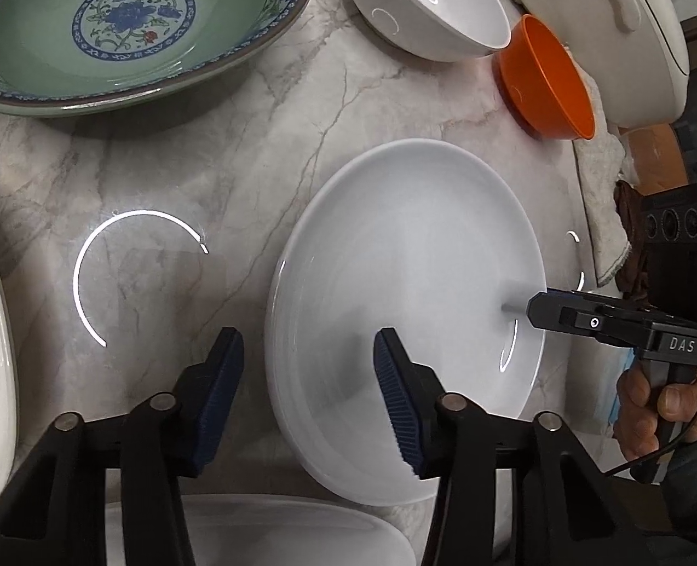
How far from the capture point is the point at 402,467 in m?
0.140

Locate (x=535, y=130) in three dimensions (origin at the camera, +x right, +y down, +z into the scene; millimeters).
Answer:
(143, -108, 204)

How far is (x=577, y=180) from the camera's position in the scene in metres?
0.235

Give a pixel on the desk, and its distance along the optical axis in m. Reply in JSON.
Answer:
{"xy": [186, 162], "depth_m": 0.100}

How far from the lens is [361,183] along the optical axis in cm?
12.8

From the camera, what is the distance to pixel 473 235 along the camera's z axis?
0.527 ft

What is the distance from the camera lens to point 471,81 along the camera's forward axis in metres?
0.171

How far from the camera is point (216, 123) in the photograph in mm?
104

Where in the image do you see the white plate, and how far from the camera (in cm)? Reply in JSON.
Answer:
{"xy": [405, 316], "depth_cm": 14.0}

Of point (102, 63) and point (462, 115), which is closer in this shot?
point (102, 63)

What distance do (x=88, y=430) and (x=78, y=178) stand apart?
81 millimetres

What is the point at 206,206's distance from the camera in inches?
4.08

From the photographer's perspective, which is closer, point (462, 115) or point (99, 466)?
point (99, 466)

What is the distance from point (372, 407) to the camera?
133 mm

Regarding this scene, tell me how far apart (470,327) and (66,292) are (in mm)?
170

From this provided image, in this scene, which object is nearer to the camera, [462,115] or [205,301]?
[205,301]

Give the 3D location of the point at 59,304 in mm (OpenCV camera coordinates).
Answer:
(-93, 10, 79)

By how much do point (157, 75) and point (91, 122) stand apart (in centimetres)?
3.1
